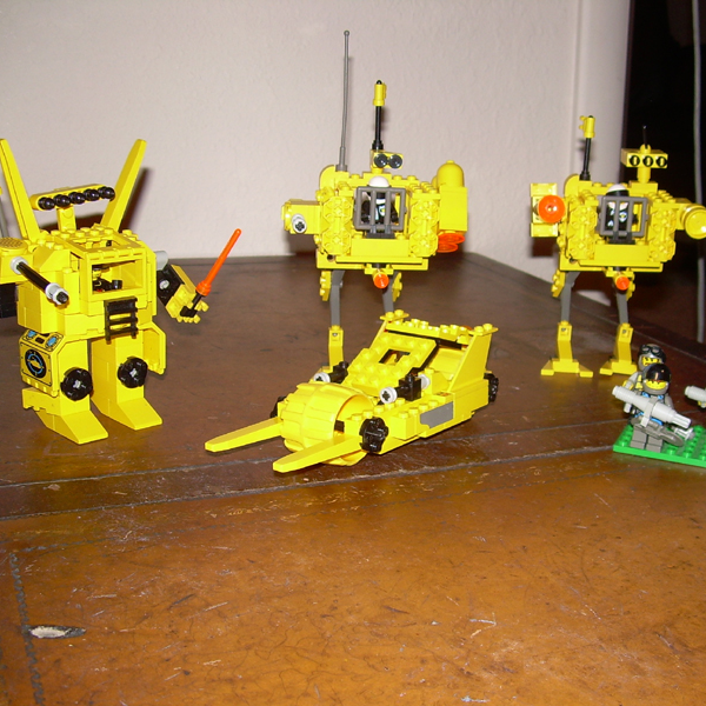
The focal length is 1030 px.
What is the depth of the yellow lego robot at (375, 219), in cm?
58.6
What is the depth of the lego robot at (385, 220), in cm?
58.6
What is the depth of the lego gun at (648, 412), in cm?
50.6
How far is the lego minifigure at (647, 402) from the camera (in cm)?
51.2
